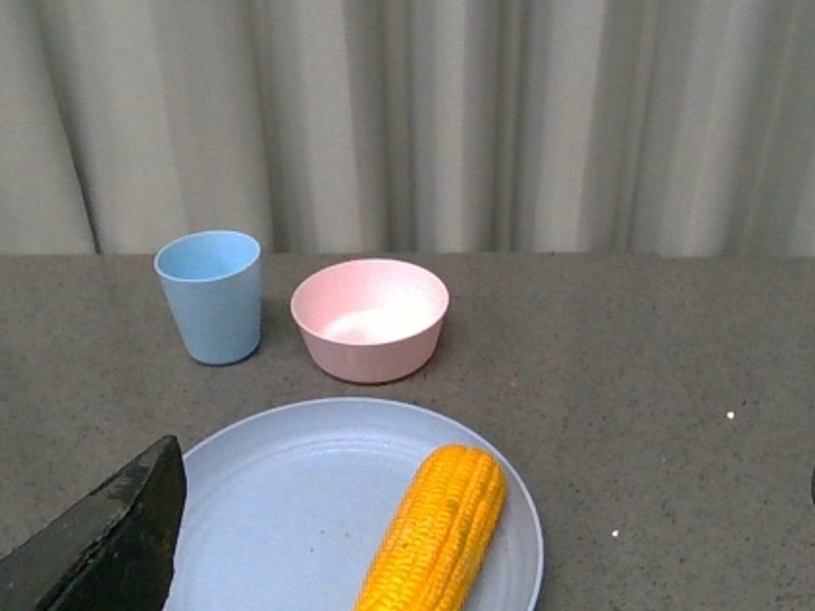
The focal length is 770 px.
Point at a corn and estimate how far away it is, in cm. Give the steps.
Location: (430, 554)
Endpoints: (373, 564), (460, 605)
Span in pixels = √((460 − 373)² + (605 − 564)²) = 96 px
Real span ≈ 4.6 cm
Depth = focal length × real span ÷ span in pixels = 770 × 4.6 ÷ 96 = 36.9 cm
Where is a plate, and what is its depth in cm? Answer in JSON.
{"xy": [297, 486], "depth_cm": 46.5}
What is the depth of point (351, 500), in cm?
45.7
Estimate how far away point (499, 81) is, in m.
0.694
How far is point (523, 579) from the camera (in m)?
0.389
